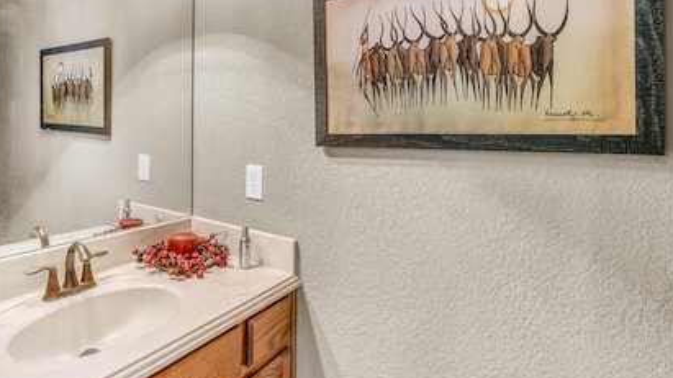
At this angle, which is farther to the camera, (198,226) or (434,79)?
(198,226)

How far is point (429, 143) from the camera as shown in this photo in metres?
1.14

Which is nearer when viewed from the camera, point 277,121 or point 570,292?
point 570,292

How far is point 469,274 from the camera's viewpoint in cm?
115

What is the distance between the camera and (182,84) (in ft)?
5.03

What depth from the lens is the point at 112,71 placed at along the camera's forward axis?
4.38 ft

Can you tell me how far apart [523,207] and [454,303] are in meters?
0.30

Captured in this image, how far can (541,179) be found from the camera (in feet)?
3.43

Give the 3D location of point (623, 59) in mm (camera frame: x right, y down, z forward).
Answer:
(550, -259, 918)

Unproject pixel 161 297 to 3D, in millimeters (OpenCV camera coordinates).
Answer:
(-522, 316, 1236)

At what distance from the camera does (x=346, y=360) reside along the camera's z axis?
136cm

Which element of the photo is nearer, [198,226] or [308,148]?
[308,148]

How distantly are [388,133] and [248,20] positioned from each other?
642mm

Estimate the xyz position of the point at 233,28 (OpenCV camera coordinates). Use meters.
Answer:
(-0.37, -0.57, 1.43)

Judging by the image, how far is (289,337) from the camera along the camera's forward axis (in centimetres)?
140

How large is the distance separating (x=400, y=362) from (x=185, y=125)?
107 cm

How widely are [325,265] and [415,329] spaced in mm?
305

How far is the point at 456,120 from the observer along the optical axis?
1.10 m

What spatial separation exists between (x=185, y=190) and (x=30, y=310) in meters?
0.66

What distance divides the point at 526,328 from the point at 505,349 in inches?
3.0

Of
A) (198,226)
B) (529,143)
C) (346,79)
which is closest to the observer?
(529,143)

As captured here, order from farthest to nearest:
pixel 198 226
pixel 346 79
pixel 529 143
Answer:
pixel 198 226
pixel 346 79
pixel 529 143

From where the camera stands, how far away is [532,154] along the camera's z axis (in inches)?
41.2
